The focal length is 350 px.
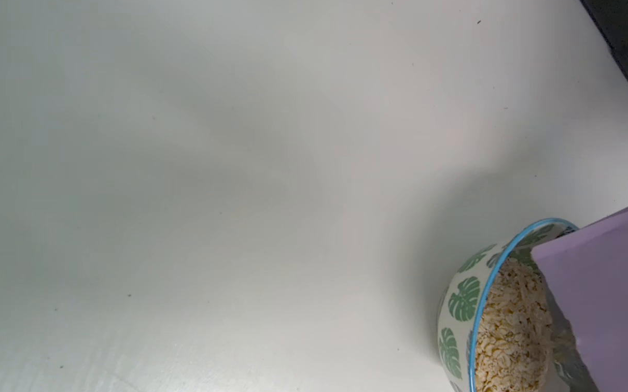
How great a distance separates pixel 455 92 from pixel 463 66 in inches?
0.70

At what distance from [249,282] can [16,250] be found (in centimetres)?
8.5

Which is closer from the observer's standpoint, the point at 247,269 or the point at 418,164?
the point at 247,269

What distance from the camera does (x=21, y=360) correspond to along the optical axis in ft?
0.408

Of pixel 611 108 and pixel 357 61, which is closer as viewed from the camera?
pixel 357 61

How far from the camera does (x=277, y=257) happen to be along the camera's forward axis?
16.7 cm

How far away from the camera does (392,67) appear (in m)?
0.203

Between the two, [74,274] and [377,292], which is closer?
[74,274]

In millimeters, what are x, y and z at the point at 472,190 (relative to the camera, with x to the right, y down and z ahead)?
(105, -2, 227)

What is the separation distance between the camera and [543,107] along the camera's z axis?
0.265 m

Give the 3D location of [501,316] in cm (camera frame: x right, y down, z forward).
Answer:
(11.4, 6.9, 19.9)

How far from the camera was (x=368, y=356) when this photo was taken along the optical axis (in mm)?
185

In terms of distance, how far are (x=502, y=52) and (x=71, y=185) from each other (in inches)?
10.33

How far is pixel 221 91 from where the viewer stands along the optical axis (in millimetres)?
162

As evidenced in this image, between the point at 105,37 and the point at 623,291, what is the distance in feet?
0.741

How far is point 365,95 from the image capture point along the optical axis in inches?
7.65

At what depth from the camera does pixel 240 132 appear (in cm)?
16.4

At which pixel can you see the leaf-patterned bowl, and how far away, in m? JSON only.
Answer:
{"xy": [462, 307], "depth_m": 0.160}
